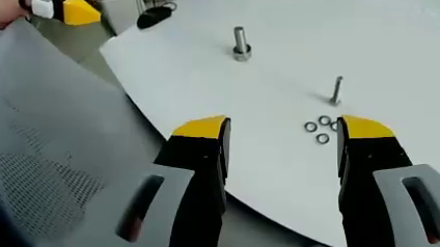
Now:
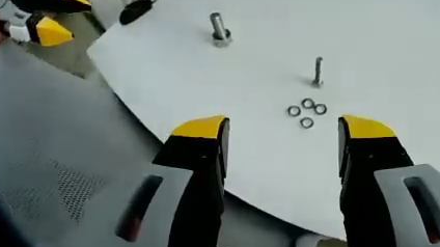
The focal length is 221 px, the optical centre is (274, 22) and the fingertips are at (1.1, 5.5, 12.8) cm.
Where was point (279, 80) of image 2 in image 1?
[295, 97]
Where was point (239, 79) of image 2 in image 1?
[257, 93]
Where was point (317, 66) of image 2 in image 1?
[336, 85]
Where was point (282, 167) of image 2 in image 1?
[296, 180]
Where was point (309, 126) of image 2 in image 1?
[324, 141]
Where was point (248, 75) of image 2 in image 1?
[266, 90]
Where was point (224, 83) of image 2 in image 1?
[242, 96]
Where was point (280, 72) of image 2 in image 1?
[297, 89]
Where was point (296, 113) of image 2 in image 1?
[312, 129]
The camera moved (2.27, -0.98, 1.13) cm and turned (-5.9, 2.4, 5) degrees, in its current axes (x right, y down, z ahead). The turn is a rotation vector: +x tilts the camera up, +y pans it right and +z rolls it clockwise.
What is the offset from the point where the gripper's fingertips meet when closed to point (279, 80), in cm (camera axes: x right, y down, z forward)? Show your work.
Same point in image 1: (295, 97)
Lens distortion: too large to triangulate
Depth ~ 33.3 cm
Right of the camera ~ 0.8 cm
Down from the camera ~ 9.0 cm
From the fingertips = (right, down, depth) - fingertips = (0.8, 9.0, 33.3) - (1.1, 5.5, 12.8) = (-0.3, 3.5, 20.5) cm
Would the fingertips close on that exact spot? no
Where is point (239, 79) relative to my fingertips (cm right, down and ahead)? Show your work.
Same point in image 1: (257, 93)
Lens distortion: too large to triangulate
Depth ~ 34.1 cm
Right of the camera ~ -5.7 cm
Down from the camera ~ 9.2 cm
From the fingertips = (right, down, depth) - fingertips = (-5.7, 9.2, 34.1) - (1.1, 5.5, 12.8) = (-6.8, 3.7, 21.3) cm
Would the fingertips close on that exact spot? no
